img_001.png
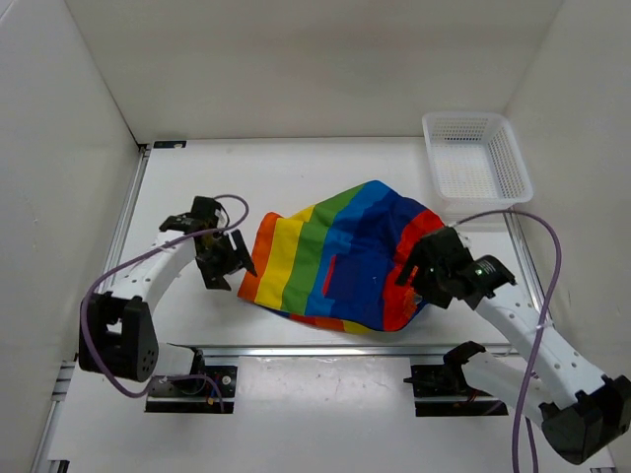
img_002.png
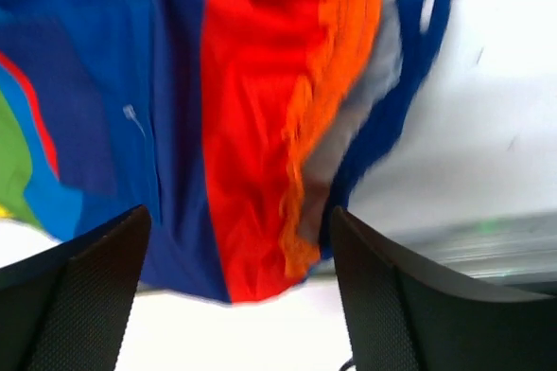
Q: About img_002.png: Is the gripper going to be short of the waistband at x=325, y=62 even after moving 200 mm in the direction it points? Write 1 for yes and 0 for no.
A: 0
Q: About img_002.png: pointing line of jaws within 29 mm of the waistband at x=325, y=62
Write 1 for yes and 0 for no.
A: 0
